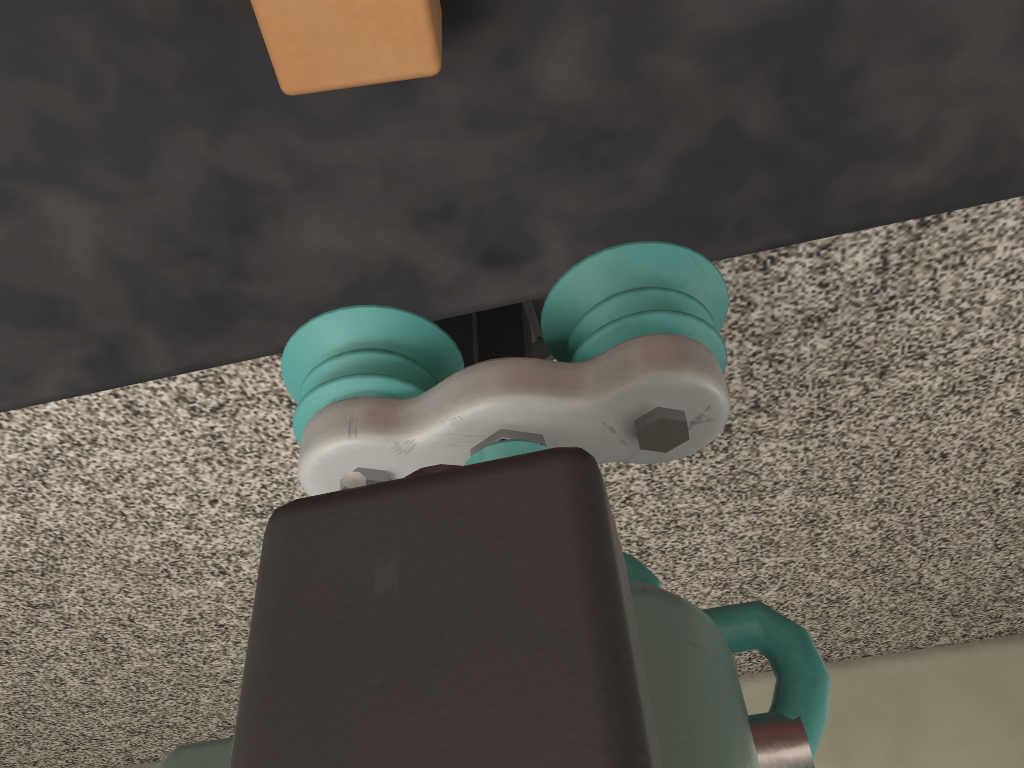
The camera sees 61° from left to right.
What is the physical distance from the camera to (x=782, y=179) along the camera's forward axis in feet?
1.36

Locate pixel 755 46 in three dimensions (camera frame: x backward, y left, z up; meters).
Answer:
(-0.364, -0.103, 0.142)

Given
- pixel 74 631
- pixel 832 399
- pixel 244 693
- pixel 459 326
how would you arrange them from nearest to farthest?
pixel 244 693, pixel 459 326, pixel 832 399, pixel 74 631

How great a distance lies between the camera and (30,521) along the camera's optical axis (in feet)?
6.30

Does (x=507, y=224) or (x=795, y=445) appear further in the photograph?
(x=795, y=445)

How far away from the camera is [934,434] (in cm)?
186.6

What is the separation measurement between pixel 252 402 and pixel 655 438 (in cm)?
162.4

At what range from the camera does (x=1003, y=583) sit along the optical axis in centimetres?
238.7

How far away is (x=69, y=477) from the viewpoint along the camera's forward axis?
5.945ft

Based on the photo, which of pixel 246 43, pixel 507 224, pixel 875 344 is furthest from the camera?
pixel 875 344

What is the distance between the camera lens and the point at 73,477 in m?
1.81

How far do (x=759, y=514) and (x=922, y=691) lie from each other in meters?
1.04

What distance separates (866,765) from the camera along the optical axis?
8.206 ft

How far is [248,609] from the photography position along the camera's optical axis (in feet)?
7.43

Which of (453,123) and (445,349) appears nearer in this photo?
(445,349)

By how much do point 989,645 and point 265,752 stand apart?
306.5 cm

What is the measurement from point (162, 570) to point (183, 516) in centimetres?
25.2

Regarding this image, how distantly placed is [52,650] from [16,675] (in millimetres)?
212

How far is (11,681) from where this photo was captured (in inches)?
98.40

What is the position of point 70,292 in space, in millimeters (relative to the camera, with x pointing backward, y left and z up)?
(-442, 226, 47)

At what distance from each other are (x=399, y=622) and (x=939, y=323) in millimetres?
1747

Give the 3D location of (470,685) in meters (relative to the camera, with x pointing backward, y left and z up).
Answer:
(-0.064, 0.003, -0.022)

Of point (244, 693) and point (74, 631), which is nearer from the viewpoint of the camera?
point (244, 693)
